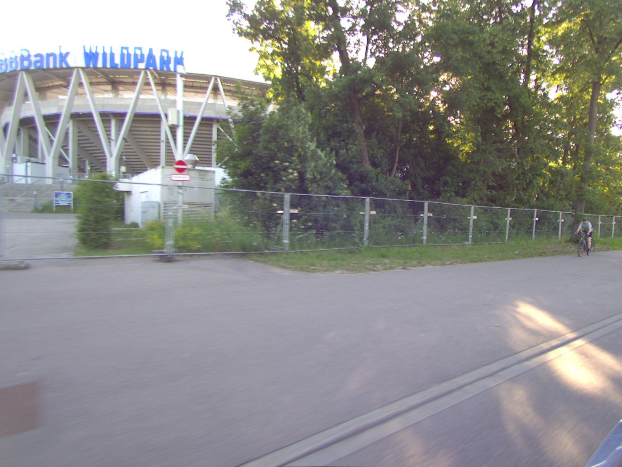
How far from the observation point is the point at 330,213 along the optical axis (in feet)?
54.1

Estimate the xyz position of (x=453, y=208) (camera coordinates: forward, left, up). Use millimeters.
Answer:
(20958, -7811, 1353)

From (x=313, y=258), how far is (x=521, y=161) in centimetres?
1969

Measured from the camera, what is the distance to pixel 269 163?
13829mm

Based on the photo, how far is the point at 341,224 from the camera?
15325 mm

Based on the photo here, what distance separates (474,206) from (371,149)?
7.28m

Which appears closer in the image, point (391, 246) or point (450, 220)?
point (391, 246)

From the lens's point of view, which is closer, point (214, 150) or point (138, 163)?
point (214, 150)

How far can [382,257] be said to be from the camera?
1228 centimetres

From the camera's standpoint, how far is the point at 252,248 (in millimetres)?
11718

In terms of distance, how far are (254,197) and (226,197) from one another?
7.71ft

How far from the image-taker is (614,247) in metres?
20.9

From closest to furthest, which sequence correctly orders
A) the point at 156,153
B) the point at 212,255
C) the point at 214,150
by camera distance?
1. the point at 212,255
2. the point at 214,150
3. the point at 156,153

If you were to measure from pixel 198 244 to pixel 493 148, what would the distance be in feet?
62.0

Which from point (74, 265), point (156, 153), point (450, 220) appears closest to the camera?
point (74, 265)

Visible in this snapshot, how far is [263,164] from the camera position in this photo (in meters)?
14.2

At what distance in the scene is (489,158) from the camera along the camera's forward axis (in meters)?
22.5

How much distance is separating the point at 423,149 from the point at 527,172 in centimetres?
738

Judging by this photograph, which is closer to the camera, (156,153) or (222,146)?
(222,146)

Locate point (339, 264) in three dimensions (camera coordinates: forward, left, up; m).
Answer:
(10.77, -0.79, -0.83)

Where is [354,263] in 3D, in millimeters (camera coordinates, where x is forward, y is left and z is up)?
(10946, -1231, -817)

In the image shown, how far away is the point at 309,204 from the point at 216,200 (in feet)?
40.7

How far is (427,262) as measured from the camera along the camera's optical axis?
11740 mm
